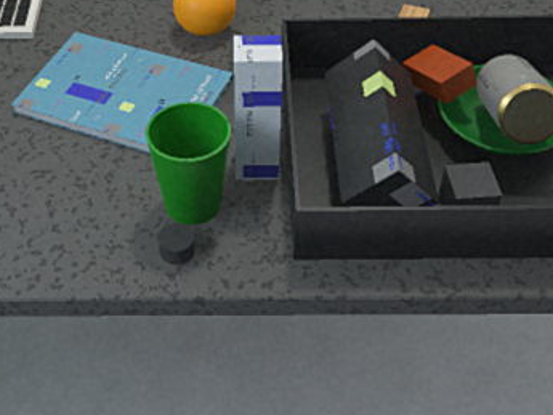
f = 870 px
**Question:** Work out how far the can at column 520, row 100 is from the camera's viewpoint. Give it in cm. A rough figure will do. Write numbers in words.
**Answer:** ninety centimetres

**Question:** I'd like the distance from the camera to the box at column 379, row 133. Give it in cm. A rough figure will do. Write numbers in words.
**Answer:** eighty-seven centimetres

**Question:** Which of pixel column 532, row 138 and pixel column 318, row 50 is the camera farther from?
**Answer:** pixel column 318, row 50

**Question:** What distance is there between the can at column 520, row 100 and pixel column 532, row 138? Give it in cm. A rough figure will do. Write numbers in words.
**Answer:** four centimetres

**Question:** Give me the depth of pixel column 193, row 20. Give it in cm. A rough figure will do. Write numbers in words.
**Answer:** one hundred seven centimetres

